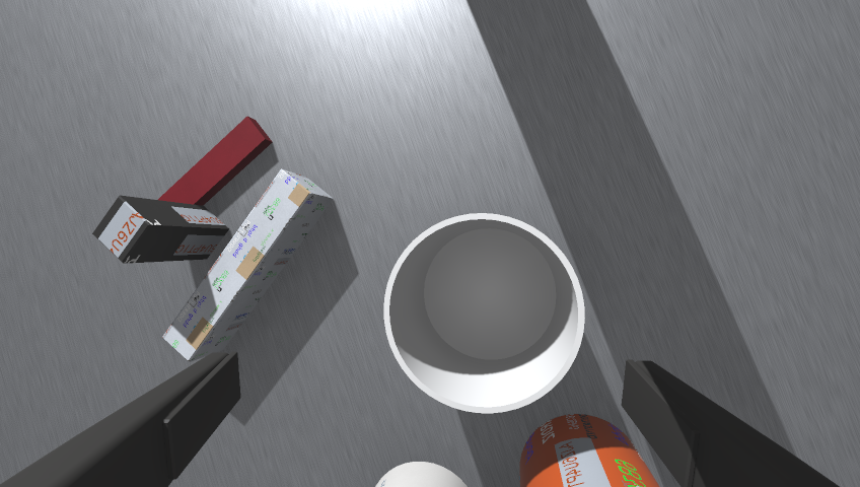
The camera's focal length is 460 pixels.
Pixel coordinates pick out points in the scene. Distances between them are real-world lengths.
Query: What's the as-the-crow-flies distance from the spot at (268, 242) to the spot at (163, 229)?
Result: 5.2 centimetres.
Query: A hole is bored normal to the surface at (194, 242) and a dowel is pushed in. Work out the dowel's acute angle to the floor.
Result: 0°.
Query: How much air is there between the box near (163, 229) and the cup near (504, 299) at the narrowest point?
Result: 12.7 centimetres.
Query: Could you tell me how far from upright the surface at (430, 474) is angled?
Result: 0°.
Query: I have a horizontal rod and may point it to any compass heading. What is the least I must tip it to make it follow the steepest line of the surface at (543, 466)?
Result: 90°.
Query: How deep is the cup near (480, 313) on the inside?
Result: 7.3 centimetres.
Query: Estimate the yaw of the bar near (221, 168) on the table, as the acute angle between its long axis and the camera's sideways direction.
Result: 39°.
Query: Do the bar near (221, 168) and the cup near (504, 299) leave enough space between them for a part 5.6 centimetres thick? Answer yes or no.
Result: Yes.
